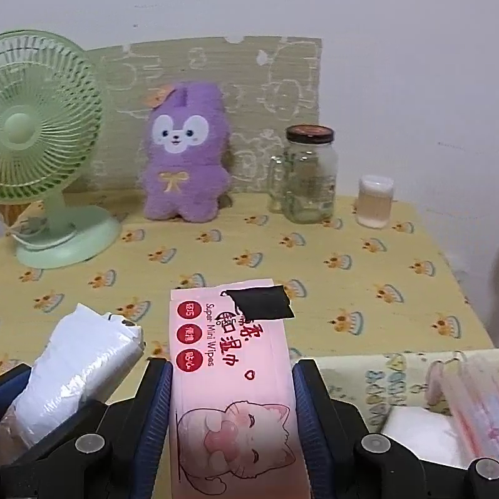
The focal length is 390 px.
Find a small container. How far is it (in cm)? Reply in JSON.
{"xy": [375, 201], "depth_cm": 54.6}
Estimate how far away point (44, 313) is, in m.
0.423
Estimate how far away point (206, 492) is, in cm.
9.8
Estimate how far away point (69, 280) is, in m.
0.479
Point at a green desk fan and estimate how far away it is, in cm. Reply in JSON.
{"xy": [19, 138], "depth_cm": 36.3}
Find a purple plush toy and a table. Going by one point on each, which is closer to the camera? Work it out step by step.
Purple plush toy: pixel (186, 154), depth ≈ 55.1 cm
Table: pixel (372, 276), depth ≈ 45.9 cm
Depths: 45.9 < 55.1
Closer: table
